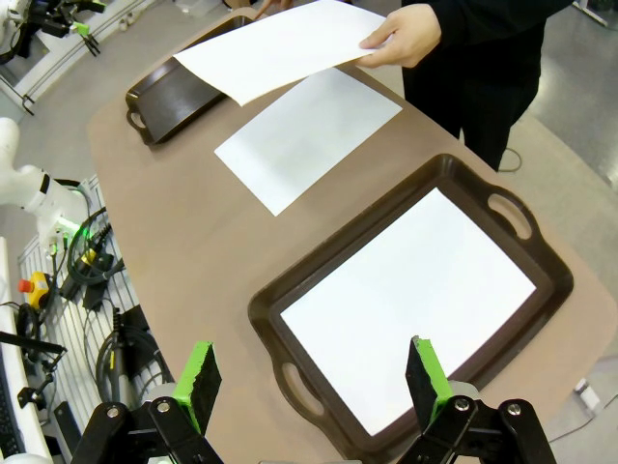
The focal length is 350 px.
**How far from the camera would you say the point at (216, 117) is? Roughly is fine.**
Approximately 0.69 m.

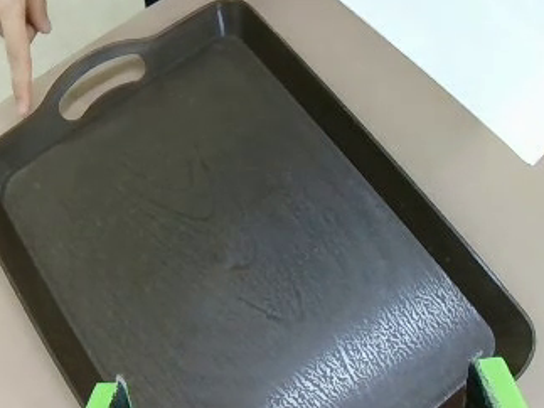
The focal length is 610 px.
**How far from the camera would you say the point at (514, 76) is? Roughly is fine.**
Approximately 0.51 m.

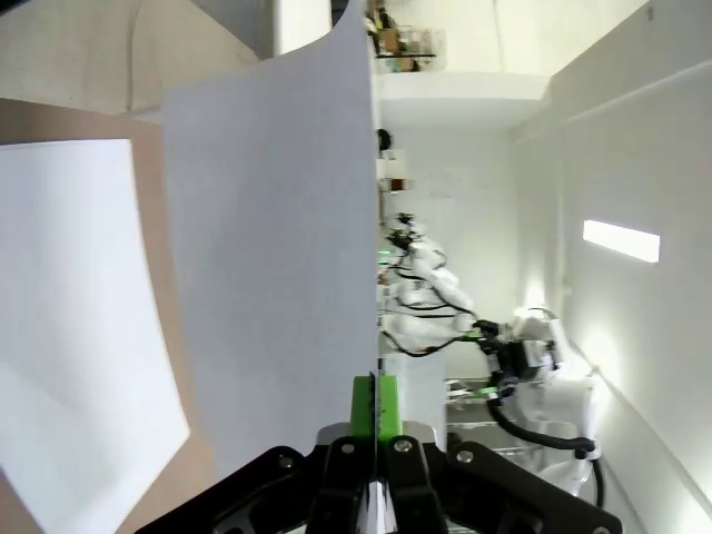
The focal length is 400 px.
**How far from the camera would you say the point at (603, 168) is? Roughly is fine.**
Approximately 2.61 m.

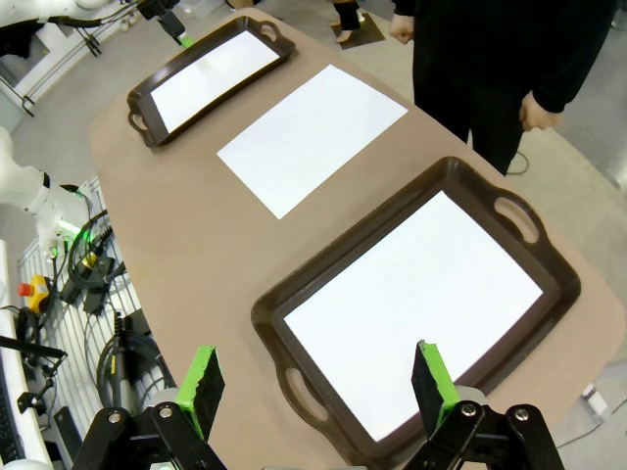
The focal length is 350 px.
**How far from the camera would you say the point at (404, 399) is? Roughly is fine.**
Approximately 0.41 m.

